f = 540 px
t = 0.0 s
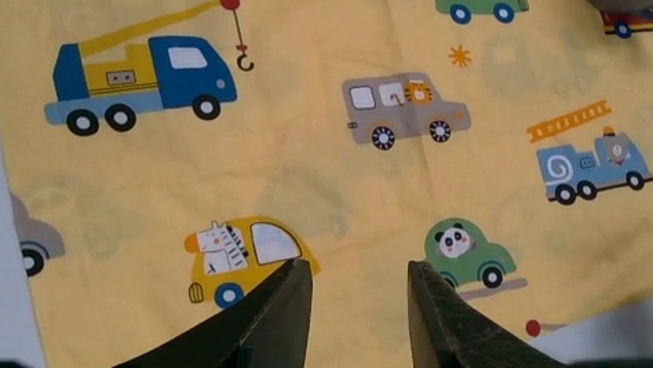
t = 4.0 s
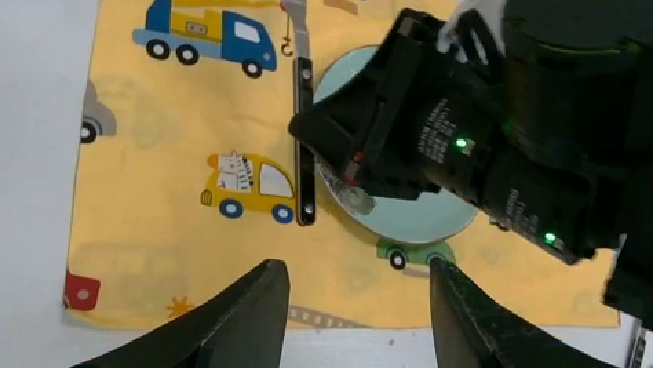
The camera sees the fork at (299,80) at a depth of 49cm.
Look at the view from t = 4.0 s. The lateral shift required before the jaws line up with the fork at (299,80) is 6cm left.
